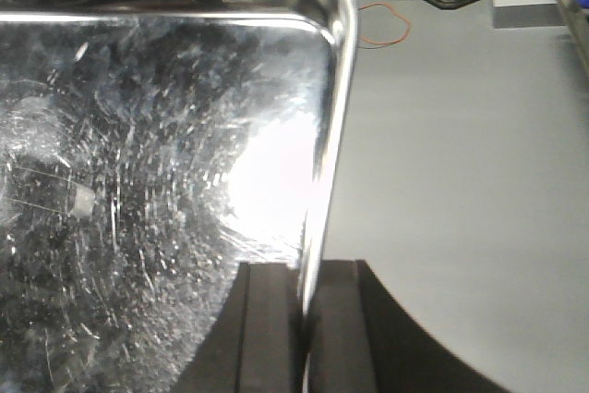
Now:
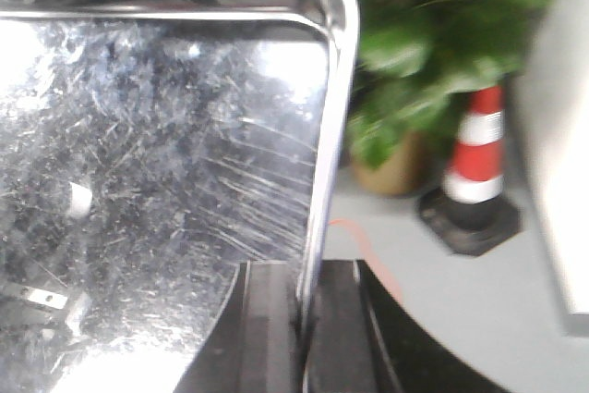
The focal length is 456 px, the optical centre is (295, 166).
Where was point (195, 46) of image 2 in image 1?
[197, 46]
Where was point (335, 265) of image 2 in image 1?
[335, 266]
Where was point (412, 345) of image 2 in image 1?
on the gripper
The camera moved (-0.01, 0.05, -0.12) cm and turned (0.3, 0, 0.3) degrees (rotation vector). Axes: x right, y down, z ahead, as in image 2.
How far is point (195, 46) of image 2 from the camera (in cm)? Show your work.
In image 1: (197, 46)
Lens distortion: small
Corrected for the turn = (197, 46) rotated by (-0.3, 0, -0.3) degrees = (197, 49)
Disparity in y = 49 - 46 = 3 px, too small to triangulate
Depth by eye: about 19.9 cm
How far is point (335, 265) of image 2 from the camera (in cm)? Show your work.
In image 1: (335, 266)
Lens distortion: small
Corrected for the turn = (335, 266) rotated by (-0.3, 0, -0.3) degrees = (336, 268)
Disparity in y = 268 - 265 = 3 px, too small to triangulate
Depth by eye: about 11.4 cm
